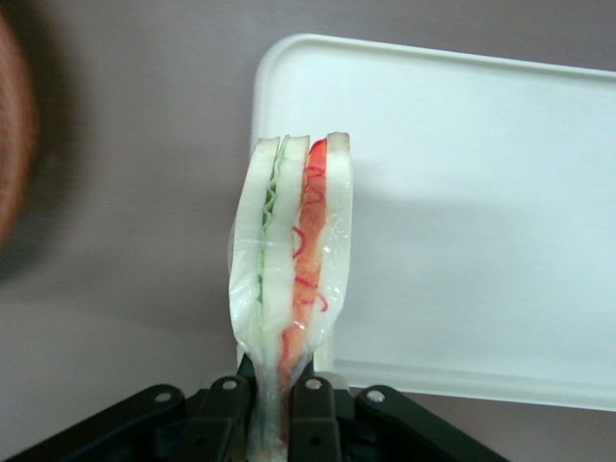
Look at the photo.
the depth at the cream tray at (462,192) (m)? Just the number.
0.281
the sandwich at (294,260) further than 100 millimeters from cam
Yes
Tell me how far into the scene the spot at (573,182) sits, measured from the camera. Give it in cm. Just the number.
27.7
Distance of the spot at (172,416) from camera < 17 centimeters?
Yes
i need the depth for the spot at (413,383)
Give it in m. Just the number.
0.333
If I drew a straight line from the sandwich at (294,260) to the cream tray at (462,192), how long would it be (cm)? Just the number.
19.9
